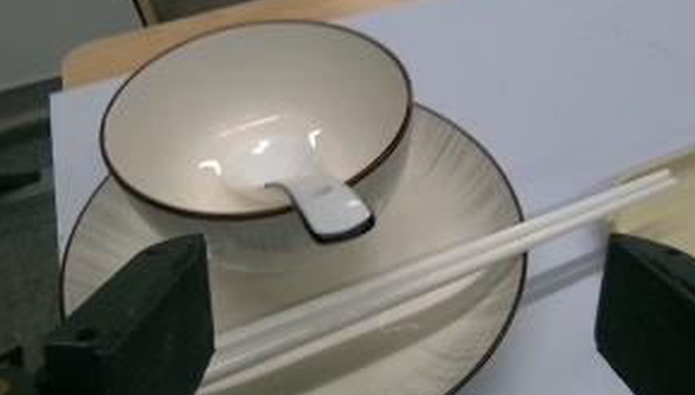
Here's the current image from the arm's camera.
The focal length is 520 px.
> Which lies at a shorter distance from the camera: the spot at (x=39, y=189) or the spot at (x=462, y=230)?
spot at (x=462, y=230)
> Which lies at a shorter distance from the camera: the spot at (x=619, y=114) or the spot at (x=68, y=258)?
spot at (x=68, y=258)
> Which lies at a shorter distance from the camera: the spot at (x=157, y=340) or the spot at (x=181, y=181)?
spot at (x=157, y=340)
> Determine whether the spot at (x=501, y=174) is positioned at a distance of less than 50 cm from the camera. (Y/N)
Y
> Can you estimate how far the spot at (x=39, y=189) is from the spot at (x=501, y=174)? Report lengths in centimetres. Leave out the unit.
125.6
